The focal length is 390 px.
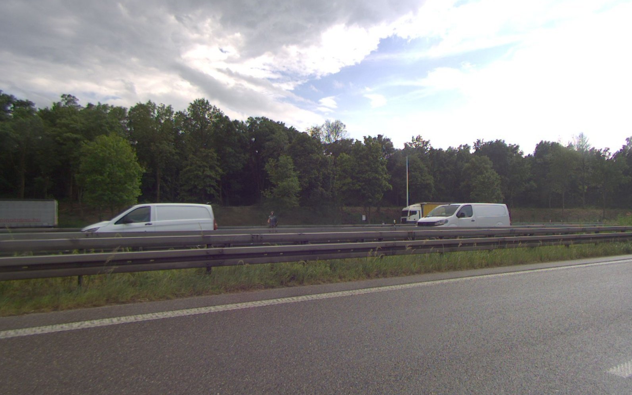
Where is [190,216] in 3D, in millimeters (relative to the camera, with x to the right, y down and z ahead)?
(-5000, 752, 15718)

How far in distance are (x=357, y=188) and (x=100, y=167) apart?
25.7 m

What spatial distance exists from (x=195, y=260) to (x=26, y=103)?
72.5 meters

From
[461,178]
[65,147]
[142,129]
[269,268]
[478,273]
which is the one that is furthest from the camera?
[461,178]

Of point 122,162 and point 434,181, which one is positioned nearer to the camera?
point 122,162

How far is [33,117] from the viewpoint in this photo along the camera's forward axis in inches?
2222

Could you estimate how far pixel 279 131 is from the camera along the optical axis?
69.7 m

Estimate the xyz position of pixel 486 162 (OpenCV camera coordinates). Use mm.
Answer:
(33245, -6608, 75051)

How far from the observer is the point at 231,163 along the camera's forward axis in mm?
67094

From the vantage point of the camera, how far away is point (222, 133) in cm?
6748

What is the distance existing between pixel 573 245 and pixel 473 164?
67.2m

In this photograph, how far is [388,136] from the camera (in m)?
78.1

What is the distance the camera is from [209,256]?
271 inches

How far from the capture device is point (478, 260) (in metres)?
9.83

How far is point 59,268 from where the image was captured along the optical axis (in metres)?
5.83

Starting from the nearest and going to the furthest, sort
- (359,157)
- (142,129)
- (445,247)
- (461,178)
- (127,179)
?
(445,247) → (127,179) → (359,157) → (142,129) → (461,178)

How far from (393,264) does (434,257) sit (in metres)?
1.32

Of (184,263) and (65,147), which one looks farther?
(65,147)

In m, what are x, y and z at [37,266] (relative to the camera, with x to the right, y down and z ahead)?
(-4.00, 0.96, 5.71)

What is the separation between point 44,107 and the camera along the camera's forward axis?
6393cm

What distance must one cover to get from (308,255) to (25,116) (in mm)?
62327

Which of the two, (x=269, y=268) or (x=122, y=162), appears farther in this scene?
(x=122, y=162)

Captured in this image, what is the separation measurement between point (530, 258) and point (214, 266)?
28.1 feet
